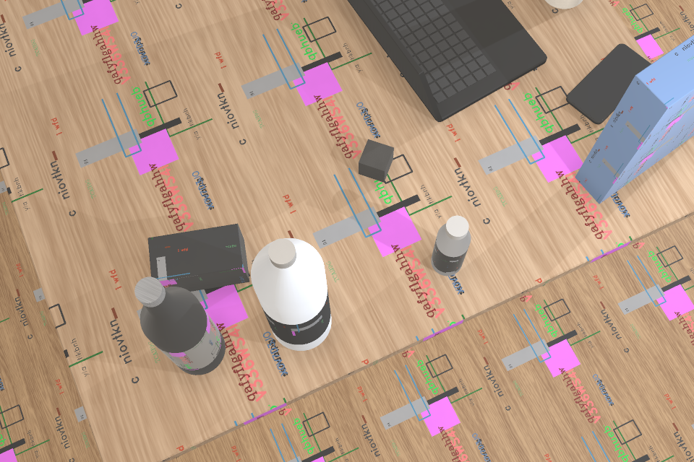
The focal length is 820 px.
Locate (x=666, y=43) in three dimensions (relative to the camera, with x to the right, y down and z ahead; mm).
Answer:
(820, -481, 2114)

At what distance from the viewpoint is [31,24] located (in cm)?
138.0

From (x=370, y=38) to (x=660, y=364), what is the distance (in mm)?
1013

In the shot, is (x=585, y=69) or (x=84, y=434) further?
(x=84, y=434)

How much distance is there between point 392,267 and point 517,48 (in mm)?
422

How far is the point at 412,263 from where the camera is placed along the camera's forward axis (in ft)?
4.011

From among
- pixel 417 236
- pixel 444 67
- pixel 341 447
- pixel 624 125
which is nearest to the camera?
pixel 624 125

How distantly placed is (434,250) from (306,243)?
0.256m

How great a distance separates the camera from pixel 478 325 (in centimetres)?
186.4

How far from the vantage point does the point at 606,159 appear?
45.57 inches

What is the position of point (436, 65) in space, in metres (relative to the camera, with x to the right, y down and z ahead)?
(0.144, -0.267, 1.326)

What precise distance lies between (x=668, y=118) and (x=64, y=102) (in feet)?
2.978

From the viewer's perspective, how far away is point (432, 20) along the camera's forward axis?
4.445ft

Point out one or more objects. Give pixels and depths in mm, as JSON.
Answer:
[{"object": "bottle", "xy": [179, 326], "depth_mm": 977}, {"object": "box", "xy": [199, 258], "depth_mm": 1157}]

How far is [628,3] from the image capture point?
7.079ft

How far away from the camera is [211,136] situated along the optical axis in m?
1.302

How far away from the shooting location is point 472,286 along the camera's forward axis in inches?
47.59

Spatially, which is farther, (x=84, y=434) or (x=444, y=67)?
(x=84, y=434)
